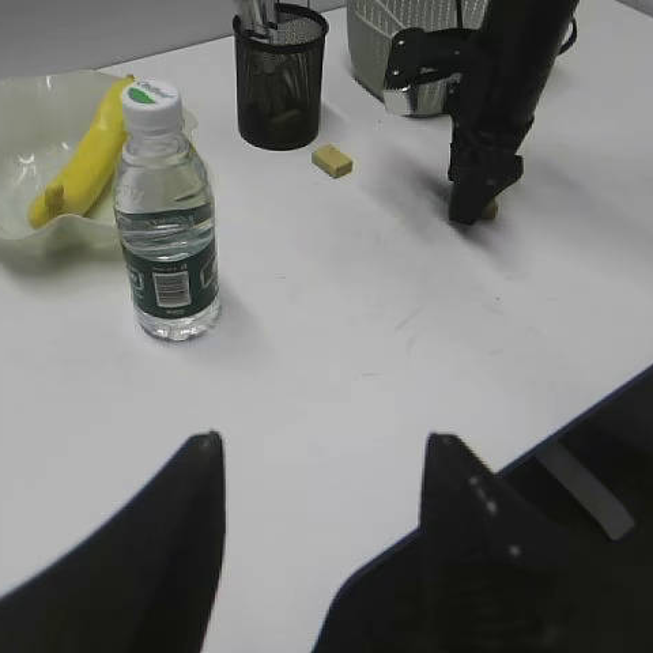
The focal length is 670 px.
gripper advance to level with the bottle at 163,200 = 0.266 m.
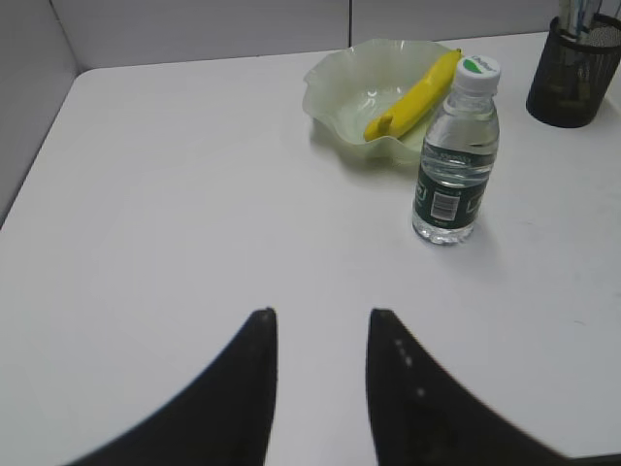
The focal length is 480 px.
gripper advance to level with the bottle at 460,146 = 0.259 m.
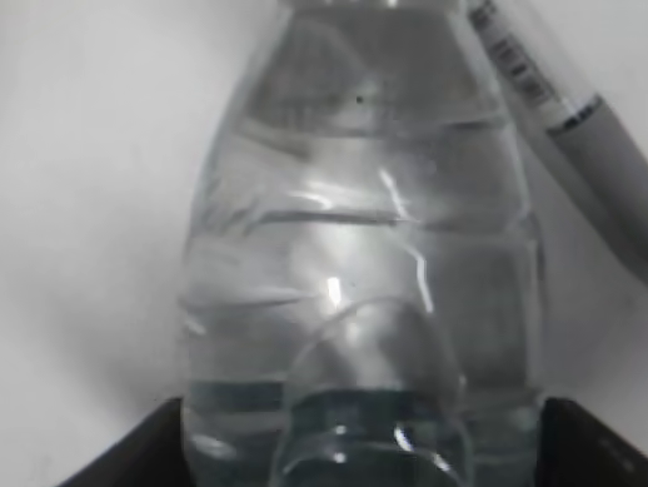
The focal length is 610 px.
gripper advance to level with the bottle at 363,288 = 0.009 m.
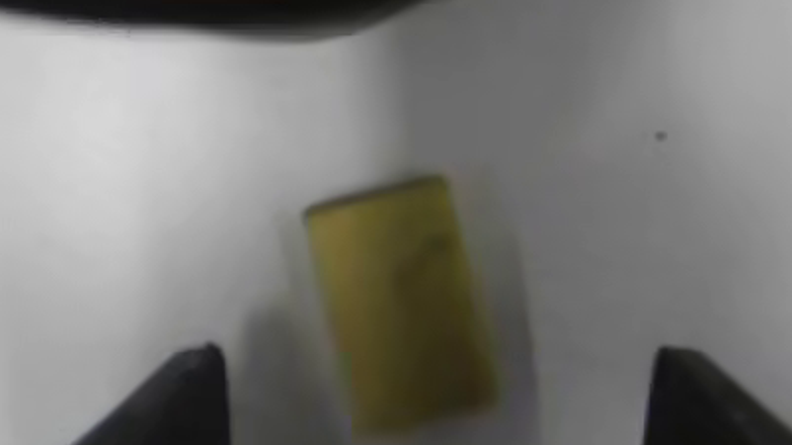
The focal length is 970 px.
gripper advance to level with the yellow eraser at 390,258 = 0.024 m.
